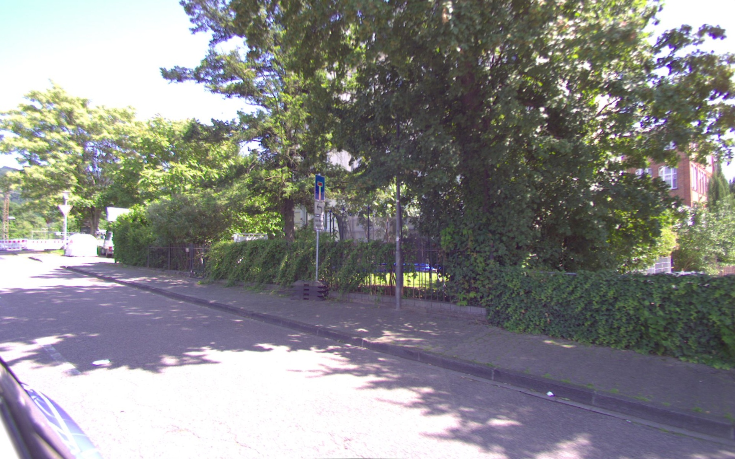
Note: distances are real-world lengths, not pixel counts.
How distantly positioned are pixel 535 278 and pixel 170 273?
14.0m

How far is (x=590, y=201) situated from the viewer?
6744 millimetres

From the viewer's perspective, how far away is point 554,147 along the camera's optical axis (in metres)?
6.46

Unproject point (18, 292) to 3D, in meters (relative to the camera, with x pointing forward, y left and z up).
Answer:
(10.44, 9.37, -1.70)

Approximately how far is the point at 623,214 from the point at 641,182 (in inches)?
30.2

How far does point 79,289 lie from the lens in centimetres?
1113

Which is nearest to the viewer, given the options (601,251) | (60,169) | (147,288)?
(601,251)

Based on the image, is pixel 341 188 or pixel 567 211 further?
pixel 341 188

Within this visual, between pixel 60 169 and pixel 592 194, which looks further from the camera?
pixel 60 169

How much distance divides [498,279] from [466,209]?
1.70 m

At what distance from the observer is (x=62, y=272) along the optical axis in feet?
55.8

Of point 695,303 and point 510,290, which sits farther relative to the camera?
point 510,290

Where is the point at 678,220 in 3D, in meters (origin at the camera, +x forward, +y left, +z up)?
(7.91, -6.56, 0.14)

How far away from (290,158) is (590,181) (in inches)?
348

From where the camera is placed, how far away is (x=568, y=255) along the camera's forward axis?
7723 mm

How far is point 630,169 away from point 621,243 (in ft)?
5.27

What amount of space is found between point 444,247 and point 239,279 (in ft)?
22.6

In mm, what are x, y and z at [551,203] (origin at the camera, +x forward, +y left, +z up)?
(7422, -3681, 473)

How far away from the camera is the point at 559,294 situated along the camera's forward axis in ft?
19.0

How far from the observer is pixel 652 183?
7553 mm

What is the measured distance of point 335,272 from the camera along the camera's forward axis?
30.4 feet

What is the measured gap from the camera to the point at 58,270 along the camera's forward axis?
1741 centimetres

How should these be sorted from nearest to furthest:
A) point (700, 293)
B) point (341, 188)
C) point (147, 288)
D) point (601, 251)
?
1. point (700, 293)
2. point (601, 251)
3. point (147, 288)
4. point (341, 188)
